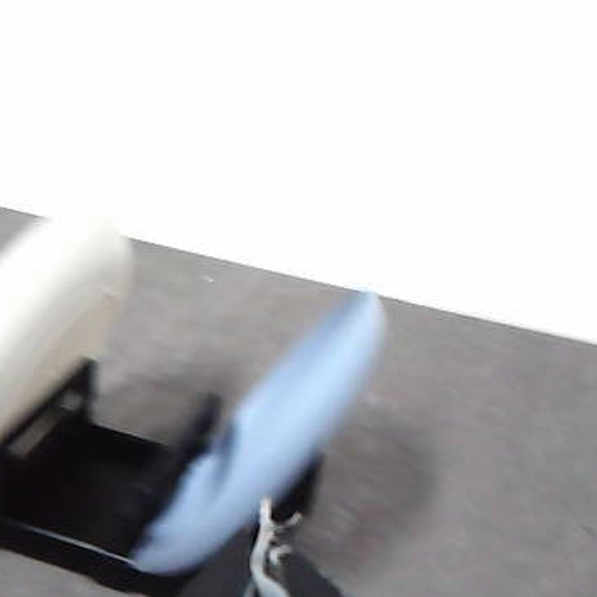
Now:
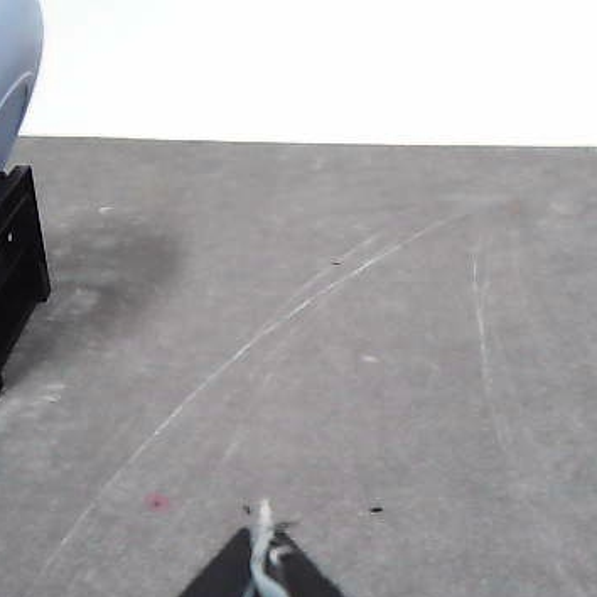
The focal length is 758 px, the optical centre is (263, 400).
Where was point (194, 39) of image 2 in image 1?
[492, 229]
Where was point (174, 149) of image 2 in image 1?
[446, 324]
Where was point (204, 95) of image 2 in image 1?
[488, 277]
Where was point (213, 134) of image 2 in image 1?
[487, 311]
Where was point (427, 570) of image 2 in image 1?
out of view
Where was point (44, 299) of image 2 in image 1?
[308, 513]
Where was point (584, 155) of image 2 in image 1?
out of view
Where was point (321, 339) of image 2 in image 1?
out of view
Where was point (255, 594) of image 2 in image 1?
on the gripper
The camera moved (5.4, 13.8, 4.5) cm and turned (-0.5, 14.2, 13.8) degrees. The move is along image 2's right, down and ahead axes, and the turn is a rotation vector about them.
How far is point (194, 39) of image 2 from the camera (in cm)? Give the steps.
In image 1: (492, 229)
Lens distortion: small
Corrected for the turn = (492, 229) rotated by (0.5, -14.2, -13.8) degrees = (254, 202)
Parallax in y = 202 - 39 = 163 px
Pixels from centre = 202 - 400 = -198 px
Depth = (focal length * move down - pixels from centre * move ahead) / parallax = (758 * 13.8 - (-198) * 4.5) / 163 = (10460.4 - (-891)) / 163 = 11351.4 / 163 = 69.6 cm
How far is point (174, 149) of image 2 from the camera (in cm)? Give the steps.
In image 1: (446, 324)
Lens distortion: small
Corrected for the turn = (446, 324) rotated by (0.5, -14.2, -13.8) degrees = (233, 301)
Parallax in y = 301 - 149 = 152 px
Pixels from centre = 301 - 400 = -99 px
Depth = (focal length * move down - pixels from centre * move ahead) / parallax = (758 * 13.8 - (-99) * 4.5) / 152 = (10460.4 - (-445.5)) / 152 = 10905.9 / 152 = 71.7 cm
